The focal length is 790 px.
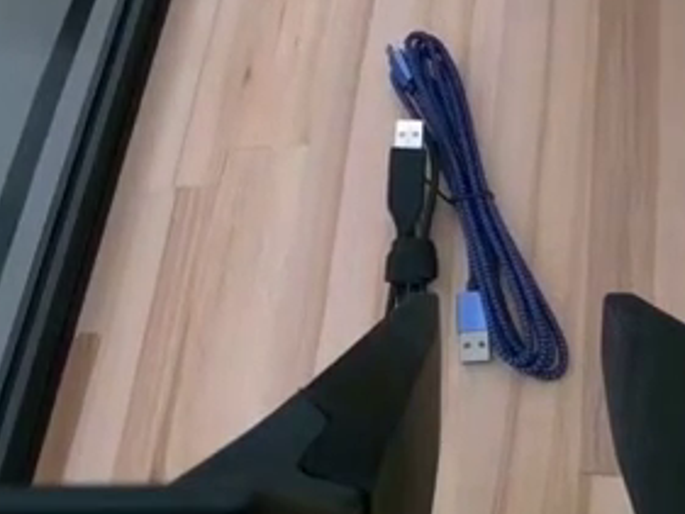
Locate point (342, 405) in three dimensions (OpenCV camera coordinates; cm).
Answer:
(0.0, 1.3, 7.4)

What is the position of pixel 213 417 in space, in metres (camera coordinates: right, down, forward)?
(-0.054, 0.069, 0.359)

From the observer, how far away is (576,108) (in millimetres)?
336

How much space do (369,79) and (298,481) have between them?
13.50 inches

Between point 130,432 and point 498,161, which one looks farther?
point 130,432

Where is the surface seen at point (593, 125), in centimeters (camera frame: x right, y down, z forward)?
(10.9, -5.7, 33.0)

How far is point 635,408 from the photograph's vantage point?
8.9cm

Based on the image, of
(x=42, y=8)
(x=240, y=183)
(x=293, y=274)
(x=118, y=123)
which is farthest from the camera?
(x=42, y=8)

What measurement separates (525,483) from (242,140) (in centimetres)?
21.8

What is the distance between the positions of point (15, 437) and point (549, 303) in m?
0.247

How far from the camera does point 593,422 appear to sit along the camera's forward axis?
0.954ft

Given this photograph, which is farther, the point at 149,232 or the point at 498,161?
the point at 149,232

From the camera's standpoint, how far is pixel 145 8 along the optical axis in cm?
45.3

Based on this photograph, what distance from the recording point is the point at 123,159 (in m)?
0.435

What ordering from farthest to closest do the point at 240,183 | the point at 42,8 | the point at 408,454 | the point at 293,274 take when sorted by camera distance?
the point at 42,8 → the point at 240,183 → the point at 293,274 → the point at 408,454

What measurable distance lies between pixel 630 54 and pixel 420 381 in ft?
0.977

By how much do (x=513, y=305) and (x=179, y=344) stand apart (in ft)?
0.518

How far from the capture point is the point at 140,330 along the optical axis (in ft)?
1.284

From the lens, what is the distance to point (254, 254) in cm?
37.9

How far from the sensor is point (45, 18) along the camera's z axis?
1.903 m

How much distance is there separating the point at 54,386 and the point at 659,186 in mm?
292

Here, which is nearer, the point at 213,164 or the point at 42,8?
the point at 213,164

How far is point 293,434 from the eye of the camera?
2.71 inches
